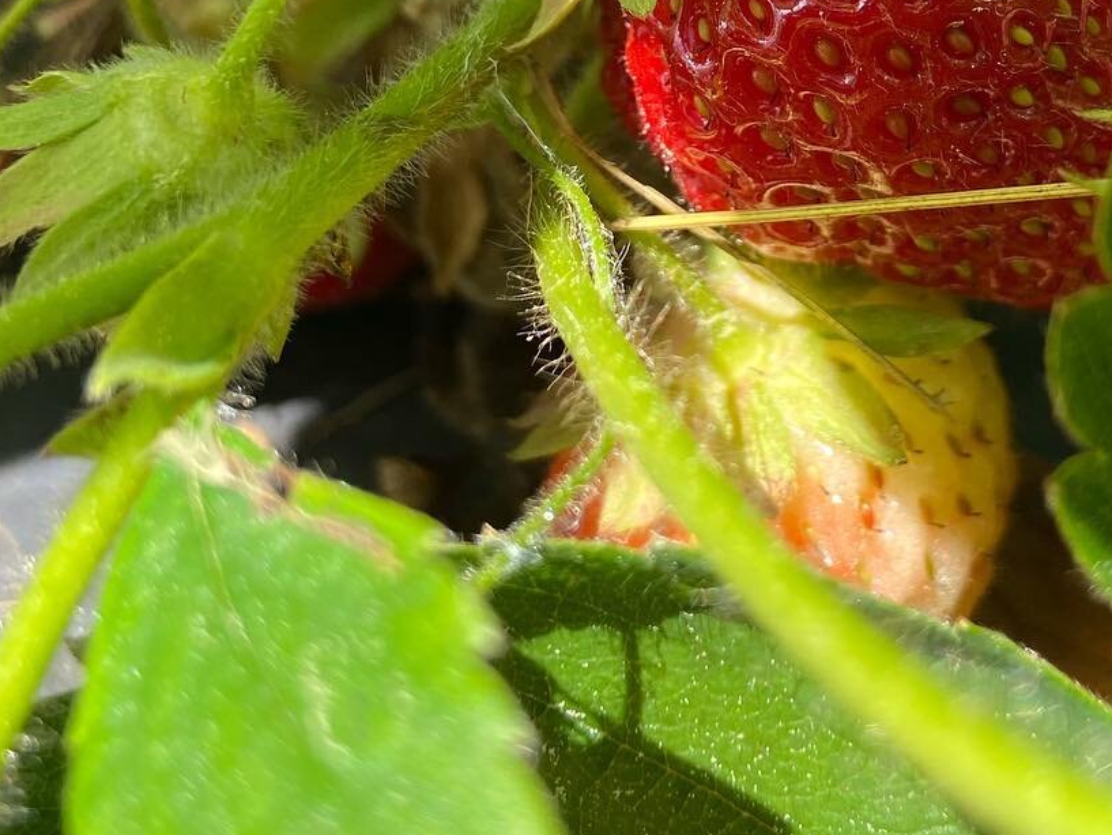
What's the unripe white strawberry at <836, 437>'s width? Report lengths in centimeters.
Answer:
2.0
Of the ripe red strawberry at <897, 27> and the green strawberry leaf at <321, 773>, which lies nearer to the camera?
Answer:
green strawberry leaf
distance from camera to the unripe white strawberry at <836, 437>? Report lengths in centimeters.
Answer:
15.4
